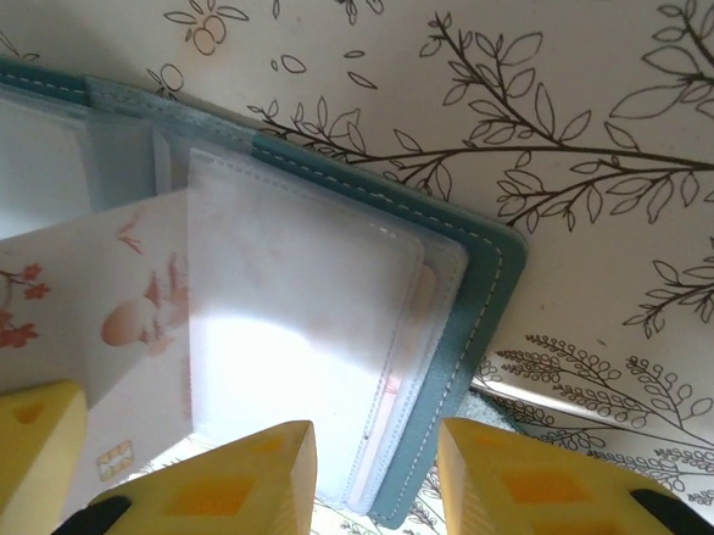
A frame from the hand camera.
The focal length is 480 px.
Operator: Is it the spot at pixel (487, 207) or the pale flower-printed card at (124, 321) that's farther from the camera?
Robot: The pale flower-printed card at (124, 321) lies farther out.
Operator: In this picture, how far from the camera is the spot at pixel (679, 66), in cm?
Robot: I'd say 6.2 centimetres.
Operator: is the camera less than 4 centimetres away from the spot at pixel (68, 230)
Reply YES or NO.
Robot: NO
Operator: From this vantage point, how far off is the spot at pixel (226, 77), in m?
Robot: It's about 0.095 metres away.
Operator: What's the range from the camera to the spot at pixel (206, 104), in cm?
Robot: Around 10.1 centimetres.
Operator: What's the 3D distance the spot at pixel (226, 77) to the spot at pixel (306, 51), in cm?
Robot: They're about 2.0 centimetres apart.
